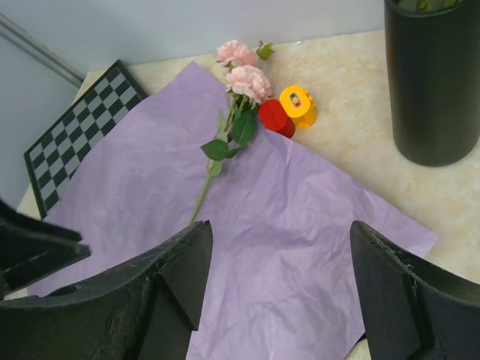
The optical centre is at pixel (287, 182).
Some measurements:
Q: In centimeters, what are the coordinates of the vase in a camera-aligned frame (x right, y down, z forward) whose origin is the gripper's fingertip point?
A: (11.4, -12.6, 8.6)
